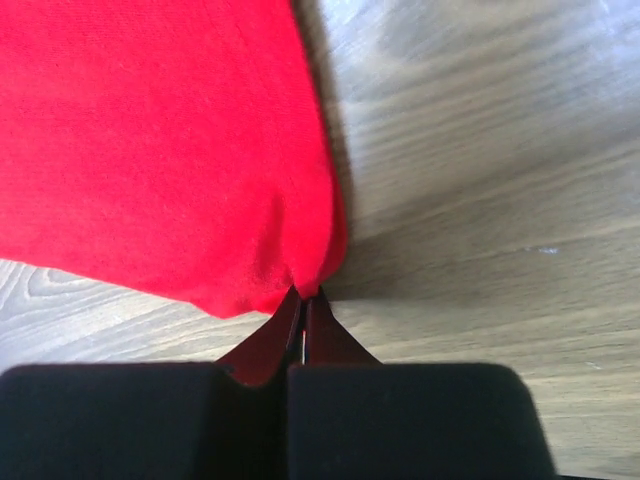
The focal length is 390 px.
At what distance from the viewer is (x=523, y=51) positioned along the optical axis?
0.258 ft

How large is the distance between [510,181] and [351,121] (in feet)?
0.140

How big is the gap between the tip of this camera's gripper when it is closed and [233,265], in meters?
0.031

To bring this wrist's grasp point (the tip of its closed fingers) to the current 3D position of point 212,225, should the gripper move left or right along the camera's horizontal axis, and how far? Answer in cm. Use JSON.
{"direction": "left", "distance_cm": 3.5}

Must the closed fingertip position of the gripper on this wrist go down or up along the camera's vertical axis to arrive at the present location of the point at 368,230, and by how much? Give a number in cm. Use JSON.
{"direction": "up", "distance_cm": 2.3}

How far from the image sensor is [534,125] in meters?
0.087

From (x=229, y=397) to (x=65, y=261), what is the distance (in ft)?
0.663

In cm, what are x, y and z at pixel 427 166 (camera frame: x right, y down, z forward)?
(2.7, -2.0, 10.2)

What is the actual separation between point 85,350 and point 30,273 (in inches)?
3.21

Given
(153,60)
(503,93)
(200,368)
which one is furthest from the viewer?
(153,60)

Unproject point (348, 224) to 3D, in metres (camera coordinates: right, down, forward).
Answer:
(0.008, -0.006, 0.124)

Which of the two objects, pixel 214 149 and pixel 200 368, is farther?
pixel 214 149

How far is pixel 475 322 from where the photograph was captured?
0.130 metres

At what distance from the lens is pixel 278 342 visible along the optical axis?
91mm

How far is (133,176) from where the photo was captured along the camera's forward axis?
144 millimetres

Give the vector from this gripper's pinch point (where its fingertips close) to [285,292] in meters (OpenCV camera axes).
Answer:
(-0.008, 0.000, 0.001)

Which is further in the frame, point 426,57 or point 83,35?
point 83,35

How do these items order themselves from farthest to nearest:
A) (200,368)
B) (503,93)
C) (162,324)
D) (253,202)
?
(162,324), (253,202), (503,93), (200,368)

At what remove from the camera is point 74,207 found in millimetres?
170

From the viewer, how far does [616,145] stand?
0.083 m

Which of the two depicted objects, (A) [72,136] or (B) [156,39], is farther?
(A) [72,136]

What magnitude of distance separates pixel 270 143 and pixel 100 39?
0.056 meters

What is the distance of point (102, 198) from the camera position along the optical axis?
159 mm

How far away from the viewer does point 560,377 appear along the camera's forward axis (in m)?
0.132

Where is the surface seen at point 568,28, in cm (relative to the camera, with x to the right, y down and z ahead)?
(4.7, -4.1, 7.4)

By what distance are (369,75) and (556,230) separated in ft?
0.201

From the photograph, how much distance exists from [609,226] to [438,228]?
41 millimetres
